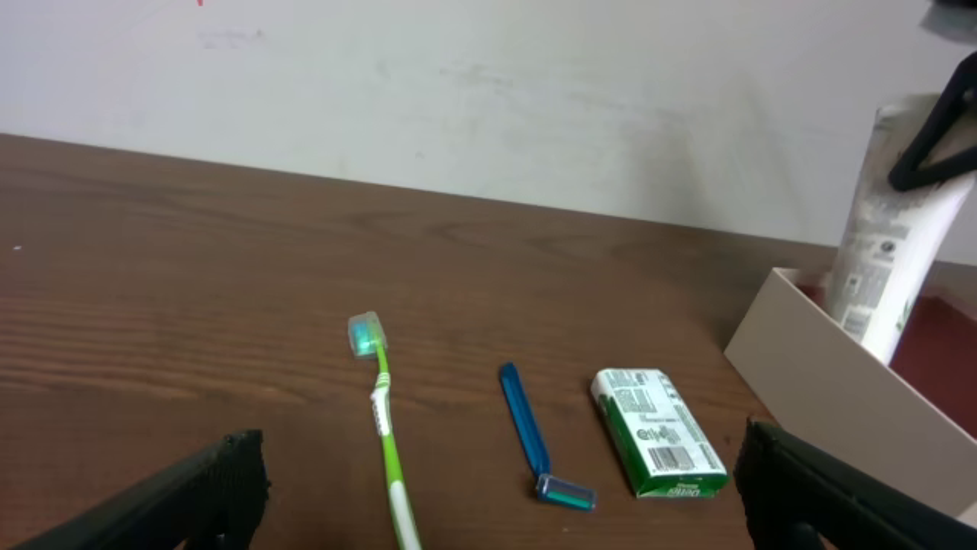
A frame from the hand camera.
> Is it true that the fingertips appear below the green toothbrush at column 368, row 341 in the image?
yes
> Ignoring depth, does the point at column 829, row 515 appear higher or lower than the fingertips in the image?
lower
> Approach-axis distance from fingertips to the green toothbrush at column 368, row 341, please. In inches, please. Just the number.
8.6
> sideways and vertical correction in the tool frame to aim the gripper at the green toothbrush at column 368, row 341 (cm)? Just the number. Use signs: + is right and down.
(-8.6, 12.0)
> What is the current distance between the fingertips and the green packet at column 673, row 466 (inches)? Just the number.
9.1
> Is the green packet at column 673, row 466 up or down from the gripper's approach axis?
down
